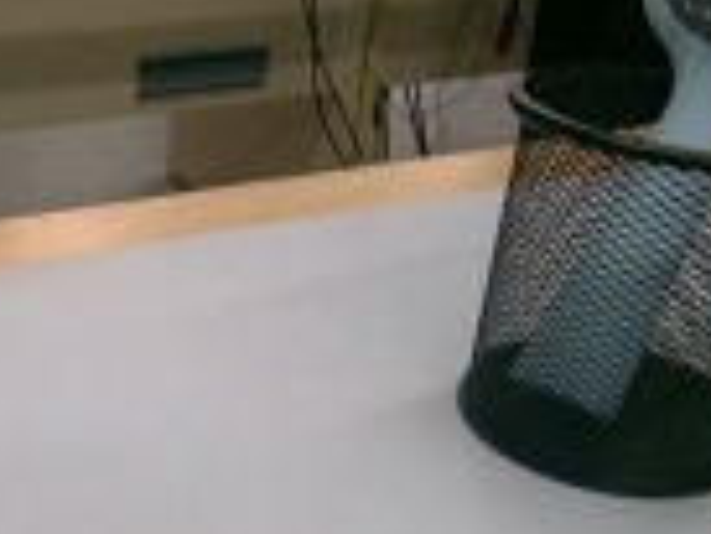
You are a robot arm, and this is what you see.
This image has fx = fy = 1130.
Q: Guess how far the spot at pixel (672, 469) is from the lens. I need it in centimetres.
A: 33.2
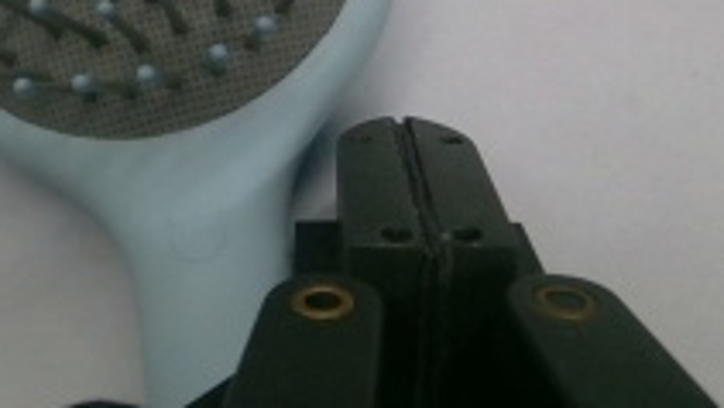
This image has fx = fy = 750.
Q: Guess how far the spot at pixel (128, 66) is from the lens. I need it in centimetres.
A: 12.0
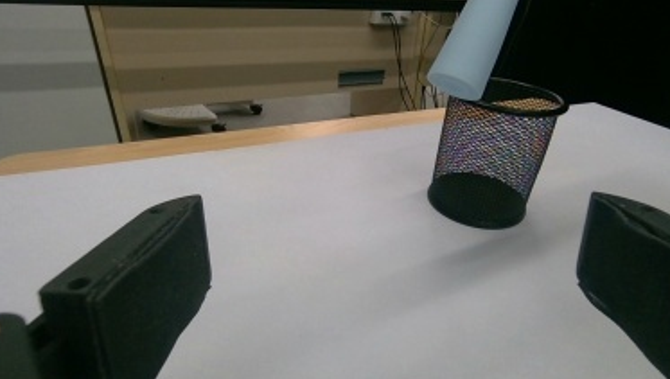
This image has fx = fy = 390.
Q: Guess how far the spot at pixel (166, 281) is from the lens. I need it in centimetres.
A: 7.5
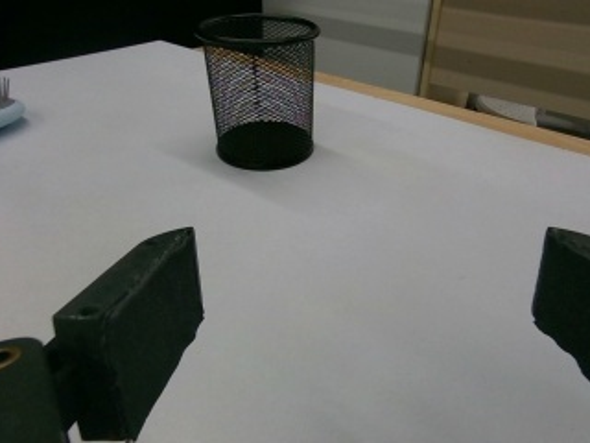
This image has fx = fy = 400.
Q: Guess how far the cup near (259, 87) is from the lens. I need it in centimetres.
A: 28.3
